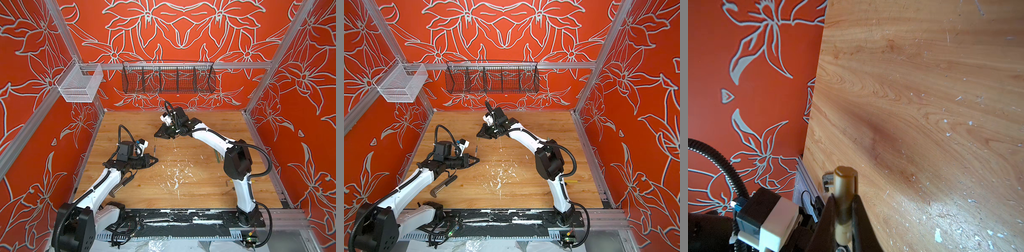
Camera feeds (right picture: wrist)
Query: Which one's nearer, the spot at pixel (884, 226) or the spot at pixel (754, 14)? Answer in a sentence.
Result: The spot at pixel (884, 226) is closer to the camera.
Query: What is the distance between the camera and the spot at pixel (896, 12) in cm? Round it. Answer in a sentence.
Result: I'd estimate 26 cm.
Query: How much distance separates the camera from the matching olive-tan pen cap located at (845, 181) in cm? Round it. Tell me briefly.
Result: Approximately 8 cm.
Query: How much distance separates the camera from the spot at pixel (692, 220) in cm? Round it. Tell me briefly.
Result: Roughly 15 cm from the viewpoint.
